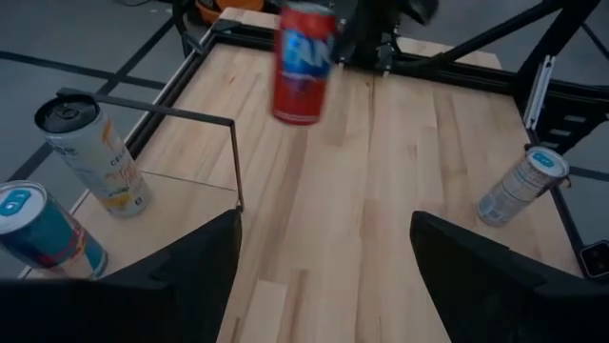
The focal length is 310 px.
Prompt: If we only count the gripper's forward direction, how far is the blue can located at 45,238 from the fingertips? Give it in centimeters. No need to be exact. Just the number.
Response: 13

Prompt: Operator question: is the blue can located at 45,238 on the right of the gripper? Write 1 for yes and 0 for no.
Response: 0

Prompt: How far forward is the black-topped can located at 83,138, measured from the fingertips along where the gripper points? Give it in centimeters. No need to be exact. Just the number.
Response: 18

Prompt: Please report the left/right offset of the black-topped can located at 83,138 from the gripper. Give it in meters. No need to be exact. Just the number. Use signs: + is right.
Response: -0.22

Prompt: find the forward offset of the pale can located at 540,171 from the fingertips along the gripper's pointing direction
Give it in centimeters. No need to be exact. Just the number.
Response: 28

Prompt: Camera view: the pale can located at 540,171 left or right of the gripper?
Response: right

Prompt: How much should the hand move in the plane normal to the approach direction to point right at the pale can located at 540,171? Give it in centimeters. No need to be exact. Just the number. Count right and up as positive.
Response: (29, -8)

